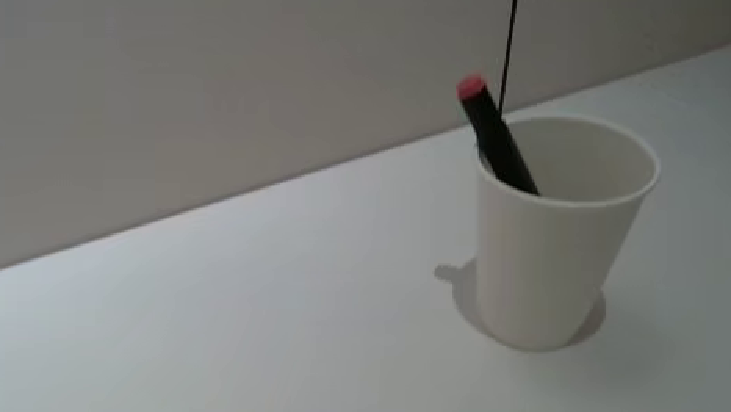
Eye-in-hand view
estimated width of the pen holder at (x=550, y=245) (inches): 3.3
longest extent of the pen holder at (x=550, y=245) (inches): 5.7
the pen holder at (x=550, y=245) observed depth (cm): 33.5
